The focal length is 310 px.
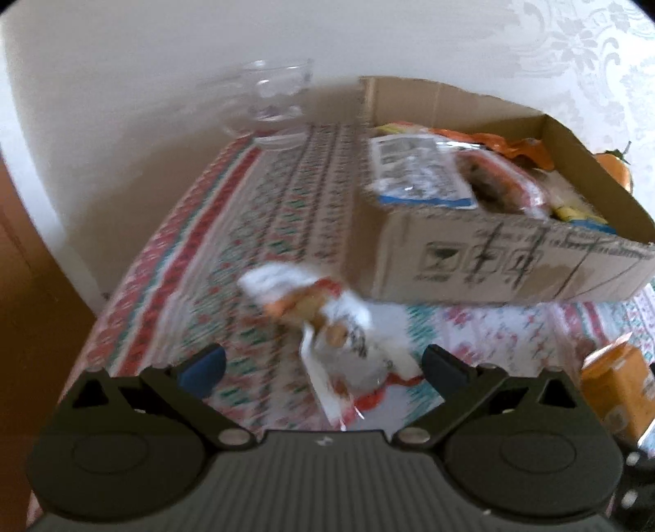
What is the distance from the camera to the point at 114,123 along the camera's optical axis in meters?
0.361

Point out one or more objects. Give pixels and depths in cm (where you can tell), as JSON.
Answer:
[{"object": "orange packet", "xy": [618, 389]}, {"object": "cardboard box", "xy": [491, 262], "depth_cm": 14.0}, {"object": "white crinkled snack packet", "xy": [340, 327], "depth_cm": 15.2}, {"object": "clear glass cup", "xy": [272, 107]}]

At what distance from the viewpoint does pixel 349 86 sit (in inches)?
12.33

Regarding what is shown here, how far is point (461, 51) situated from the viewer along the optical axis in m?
0.254

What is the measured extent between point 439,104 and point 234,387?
0.344m

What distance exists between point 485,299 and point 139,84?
19.35 inches

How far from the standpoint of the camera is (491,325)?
0.540ft

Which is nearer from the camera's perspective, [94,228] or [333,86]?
[333,86]

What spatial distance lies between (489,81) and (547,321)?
0.953 feet

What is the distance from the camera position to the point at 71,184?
45.5 cm

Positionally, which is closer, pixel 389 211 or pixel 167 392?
pixel 167 392

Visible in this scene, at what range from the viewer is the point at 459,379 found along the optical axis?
9.7 centimetres

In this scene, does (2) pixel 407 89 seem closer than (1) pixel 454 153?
No

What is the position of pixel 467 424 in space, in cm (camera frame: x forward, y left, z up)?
(6.0, -3.4, -3.5)

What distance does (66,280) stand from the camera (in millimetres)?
589

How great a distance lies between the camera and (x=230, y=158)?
0.986 ft

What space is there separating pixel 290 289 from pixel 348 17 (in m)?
0.310

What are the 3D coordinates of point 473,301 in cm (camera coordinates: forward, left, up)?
(16.6, -8.9, -1.6)
